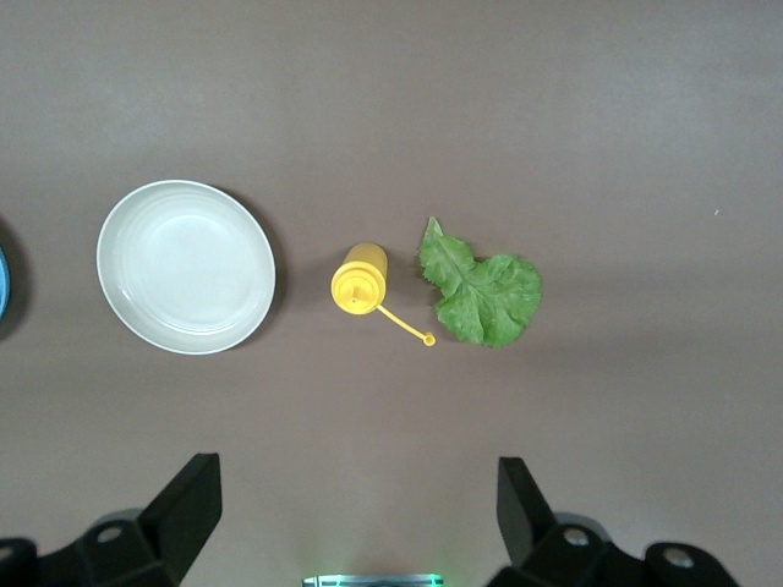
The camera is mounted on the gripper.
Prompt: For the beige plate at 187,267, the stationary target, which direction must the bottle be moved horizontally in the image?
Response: left

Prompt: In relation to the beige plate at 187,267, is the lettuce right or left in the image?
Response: right

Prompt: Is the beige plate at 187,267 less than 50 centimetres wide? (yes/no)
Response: yes

